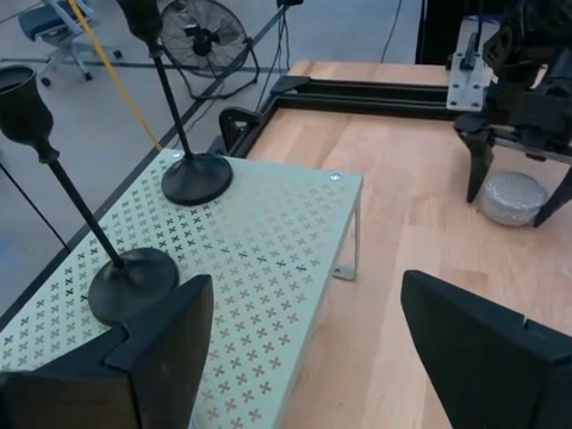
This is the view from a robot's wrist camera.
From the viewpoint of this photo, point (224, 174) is 14.1 in away.
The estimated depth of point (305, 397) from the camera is 13.8 in.
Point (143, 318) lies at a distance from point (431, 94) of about 26.1 in.
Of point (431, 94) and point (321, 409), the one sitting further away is point (431, 94).
